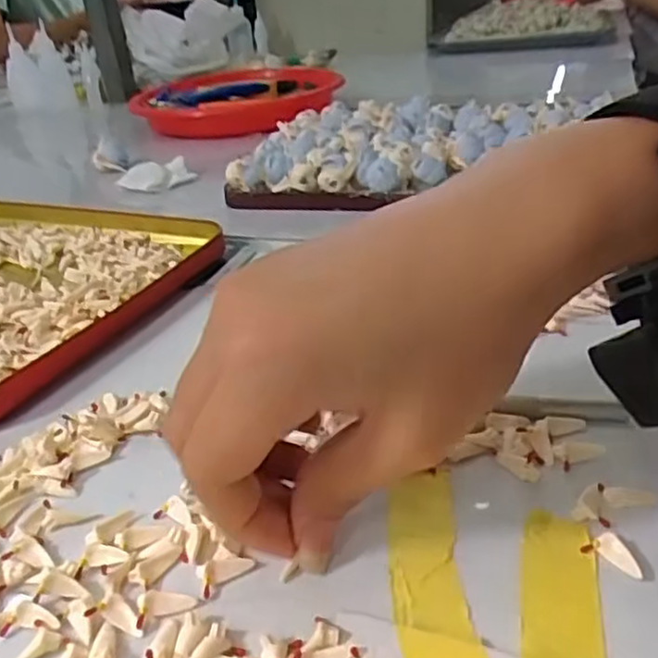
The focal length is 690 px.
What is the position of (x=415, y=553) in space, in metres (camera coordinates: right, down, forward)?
(0.025, 0.066, 0.203)

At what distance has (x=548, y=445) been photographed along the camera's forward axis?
0.768 feet

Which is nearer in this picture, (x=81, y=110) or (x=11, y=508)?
(x=11, y=508)

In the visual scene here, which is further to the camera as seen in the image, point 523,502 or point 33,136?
point 33,136

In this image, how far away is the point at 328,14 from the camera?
3.736ft

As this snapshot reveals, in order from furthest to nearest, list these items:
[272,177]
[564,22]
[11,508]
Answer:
[564,22]
[272,177]
[11,508]

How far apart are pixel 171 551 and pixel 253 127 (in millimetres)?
512

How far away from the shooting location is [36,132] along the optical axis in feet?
2.842

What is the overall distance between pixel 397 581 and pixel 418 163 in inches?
11.95

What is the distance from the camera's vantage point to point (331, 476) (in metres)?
0.187

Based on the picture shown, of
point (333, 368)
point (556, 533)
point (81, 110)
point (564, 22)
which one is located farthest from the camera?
point (564, 22)

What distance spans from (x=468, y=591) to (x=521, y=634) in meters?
0.018

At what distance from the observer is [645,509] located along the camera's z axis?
0.688 ft

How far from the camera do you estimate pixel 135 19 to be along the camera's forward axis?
32.55 inches

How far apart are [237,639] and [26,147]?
83.1cm

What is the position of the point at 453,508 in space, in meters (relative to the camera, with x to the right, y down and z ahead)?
(0.039, 0.055, 0.215)

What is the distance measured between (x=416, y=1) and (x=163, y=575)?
1.005 metres

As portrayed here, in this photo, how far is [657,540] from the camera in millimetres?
200

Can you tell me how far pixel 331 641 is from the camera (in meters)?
0.176

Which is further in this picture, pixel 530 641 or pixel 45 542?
pixel 45 542

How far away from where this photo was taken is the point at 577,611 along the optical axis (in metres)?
0.180

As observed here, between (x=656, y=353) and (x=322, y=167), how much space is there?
0.292 meters

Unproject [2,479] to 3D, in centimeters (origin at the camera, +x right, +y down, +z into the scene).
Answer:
(-11.4, 5.3, 24.2)
